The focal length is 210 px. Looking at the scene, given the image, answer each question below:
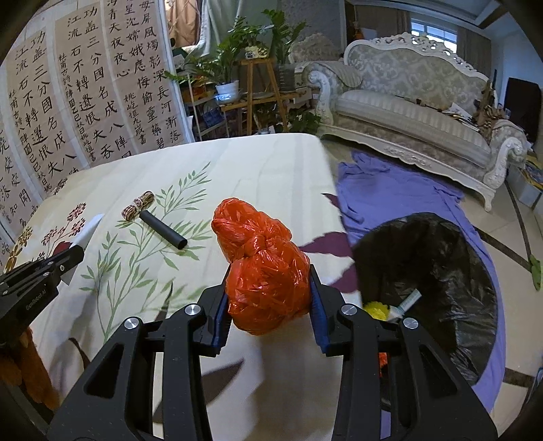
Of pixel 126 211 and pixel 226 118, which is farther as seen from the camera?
pixel 226 118

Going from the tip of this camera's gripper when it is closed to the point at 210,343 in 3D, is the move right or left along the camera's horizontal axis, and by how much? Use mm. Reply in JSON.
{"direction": "left", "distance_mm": 23}

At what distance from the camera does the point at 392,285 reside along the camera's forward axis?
1.083ft

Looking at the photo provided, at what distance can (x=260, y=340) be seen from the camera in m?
0.129

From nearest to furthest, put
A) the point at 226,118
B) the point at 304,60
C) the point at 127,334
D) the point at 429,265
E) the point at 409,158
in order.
the point at 127,334
the point at 429,265
the point at 409,158
the point at 226,118
the point at 304,60

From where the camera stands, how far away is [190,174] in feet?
0.983

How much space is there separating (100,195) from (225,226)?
36.1 cm

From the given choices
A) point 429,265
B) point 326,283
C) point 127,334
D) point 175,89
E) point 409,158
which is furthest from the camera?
point 409,158

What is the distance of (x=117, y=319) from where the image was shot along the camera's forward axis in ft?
0.452

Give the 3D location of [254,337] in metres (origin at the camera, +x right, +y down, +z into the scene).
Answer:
(-0.013, 0.083, 0.130)

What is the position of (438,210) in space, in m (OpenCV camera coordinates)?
(1.040, -0.057, 1.002)

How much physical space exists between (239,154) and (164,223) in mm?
165

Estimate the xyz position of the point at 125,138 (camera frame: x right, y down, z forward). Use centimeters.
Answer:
(-77.2, -42.4, 84.6)

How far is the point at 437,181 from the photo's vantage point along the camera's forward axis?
118.1 cm

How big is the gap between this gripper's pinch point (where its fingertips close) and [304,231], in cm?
7.6

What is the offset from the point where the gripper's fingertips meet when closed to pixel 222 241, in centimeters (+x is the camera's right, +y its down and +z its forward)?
(-2.9, -2.4, -1.4)

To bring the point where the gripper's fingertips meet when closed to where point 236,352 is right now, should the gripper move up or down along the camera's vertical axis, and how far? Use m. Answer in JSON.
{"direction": "down", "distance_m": 0.056}

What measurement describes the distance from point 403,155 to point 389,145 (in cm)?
12.5

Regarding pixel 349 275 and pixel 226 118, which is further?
pixel 226 118

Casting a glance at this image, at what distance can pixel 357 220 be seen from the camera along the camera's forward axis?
3.340 ft

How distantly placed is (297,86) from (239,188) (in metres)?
1.587

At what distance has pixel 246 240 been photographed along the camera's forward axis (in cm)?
10.8

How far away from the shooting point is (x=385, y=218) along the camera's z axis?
39.75 inches

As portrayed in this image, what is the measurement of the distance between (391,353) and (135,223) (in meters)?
0.288

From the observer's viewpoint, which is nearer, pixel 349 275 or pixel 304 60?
pixel 349 275

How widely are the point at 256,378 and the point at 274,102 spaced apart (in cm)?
154.1

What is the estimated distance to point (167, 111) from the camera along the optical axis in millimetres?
965
